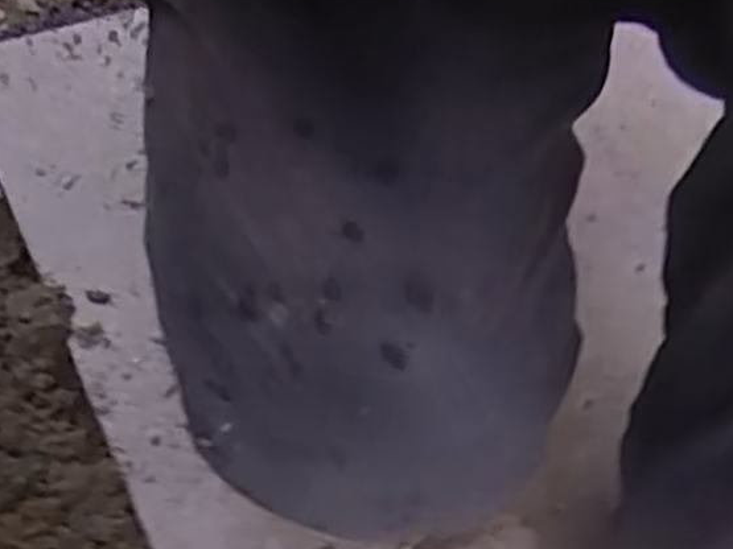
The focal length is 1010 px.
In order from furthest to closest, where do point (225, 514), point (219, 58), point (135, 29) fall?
point (135, 29)
point (225, 514)
point (219, 58)

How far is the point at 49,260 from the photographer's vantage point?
693 mm

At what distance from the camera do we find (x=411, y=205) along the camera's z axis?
14.46 inches

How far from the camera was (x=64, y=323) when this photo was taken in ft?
2.134

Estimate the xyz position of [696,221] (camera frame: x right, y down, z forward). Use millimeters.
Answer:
(110, -18, 341)

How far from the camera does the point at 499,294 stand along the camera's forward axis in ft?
1.238

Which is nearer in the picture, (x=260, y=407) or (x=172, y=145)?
(x=260, y=407)

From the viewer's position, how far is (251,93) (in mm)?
390

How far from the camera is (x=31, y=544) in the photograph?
0.542 meters

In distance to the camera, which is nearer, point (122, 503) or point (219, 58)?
point (219, 58)

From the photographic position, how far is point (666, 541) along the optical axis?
1.228ft

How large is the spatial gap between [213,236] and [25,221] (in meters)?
0.370

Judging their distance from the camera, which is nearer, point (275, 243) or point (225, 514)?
point (275, 243)

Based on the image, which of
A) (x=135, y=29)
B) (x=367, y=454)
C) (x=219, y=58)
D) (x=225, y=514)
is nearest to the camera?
(x=367, y=454)

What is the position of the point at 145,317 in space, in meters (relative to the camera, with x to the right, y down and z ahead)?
(-0.146, 0.029, 0.666)

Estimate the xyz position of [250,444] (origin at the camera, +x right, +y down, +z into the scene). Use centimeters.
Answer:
(-4.5, 6.6, 38.6)

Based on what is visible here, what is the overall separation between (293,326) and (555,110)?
0.448ft

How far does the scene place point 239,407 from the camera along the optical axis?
0.388 metres

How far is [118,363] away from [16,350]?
0.064 meters

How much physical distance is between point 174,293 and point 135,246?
296mm

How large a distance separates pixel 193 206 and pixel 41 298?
0.945 ft

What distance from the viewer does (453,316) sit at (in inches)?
14.35

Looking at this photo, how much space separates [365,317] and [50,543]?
28.8 cm
